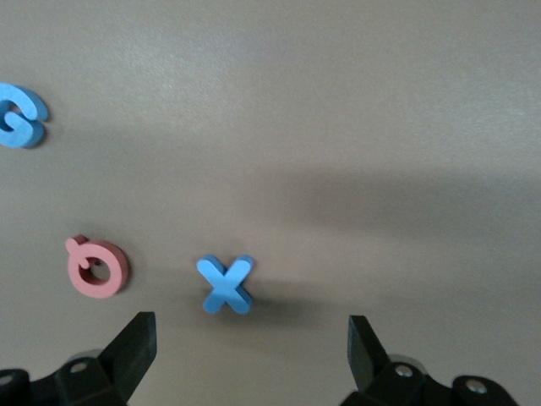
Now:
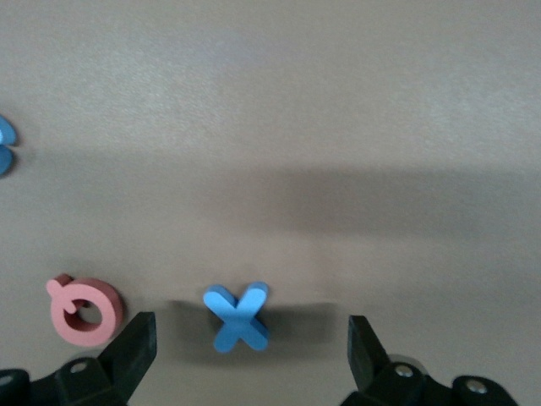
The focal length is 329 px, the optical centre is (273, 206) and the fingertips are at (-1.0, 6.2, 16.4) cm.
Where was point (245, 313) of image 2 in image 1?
[232, 281]
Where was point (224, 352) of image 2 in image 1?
[211, 313]
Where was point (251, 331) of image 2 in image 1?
[236, 296]
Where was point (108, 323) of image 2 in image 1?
[115, 280]
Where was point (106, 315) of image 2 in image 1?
[114, 272]
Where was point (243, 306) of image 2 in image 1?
[230, 275]
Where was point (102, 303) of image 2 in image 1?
[111, 262]
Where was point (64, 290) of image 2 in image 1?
[80, 248]
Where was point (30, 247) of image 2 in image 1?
[54, 209]
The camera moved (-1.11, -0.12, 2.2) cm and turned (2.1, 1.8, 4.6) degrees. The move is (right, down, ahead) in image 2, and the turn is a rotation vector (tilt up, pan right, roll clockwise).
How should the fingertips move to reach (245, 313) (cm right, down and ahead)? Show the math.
In image 1: (232, 281)
Lens distortion: small
Corrected for the turn = (232, 281) rotated by (-2.1, -1.8, -4.6) degrees = (228, 298)
Shift in x = 228 - 245 = -17 px
Pixels from centre = 228 - 273 = -45 px
Depth = (focal length * move right - pixels from centre * move ahead) / shift = (329 * (-1.11) - (-45) * 2.2) / (-17) = (-365.19 - (-99)) / (-17) = -266.19 / (-17) = 15.7 cm
Right of the camera = (x - centre x) * depth / focal length = (245 - 273) * 15.7 / 329 = -1.3 cm
Down from the camera = (y - centre y) * depth / focal length = (313 - 206) * 15.7 / 329 = 5.1 cm
From the fingertips = (right, down, depth) - fingertips = (-1.3, 5.1, 15.7) - (-1.0, 6.2, 16.4) = (-0.3, -1.1, -0.7) cm
If I closed now, would that point be between the fingertips? maybe
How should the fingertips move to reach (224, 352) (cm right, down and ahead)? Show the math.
In image 1: (211, 313)
Lens distortion: small
Corrected for the turn = (211, 313) rotated by (-2.1, -1.8, -4.6) degrees = (209, 332)
Shift in y = 332 - 352 = -20 px
Pixels from centre = 332 - 206 = 126 px
Depth = (focal length * move down - pixels from centre * move ahead) / shift = (329 * (-0.12) - 126 * 2.2) / (-20) = (-39.48 - 277.2) / (-20) = -316.68 / (-20) = 15.8 cm
Right of the camera = (x - centre x) * depth / focal length = (224 - 273) * 15.8 / 329 = -2.4 cm
Down from the camera = (y - centre y) * depth / focal length = (352 - 206) * 15.8 / 329 = 7.0 cm
From the fingertips = (right, down, depth) - fingertips = (-2.4, 7.0, 15.8) - (-1.0, 6.2, 16.4) = (-1.4, 0.8, -0.6) cm
If I closed now, would that point be between the fingertips? yes
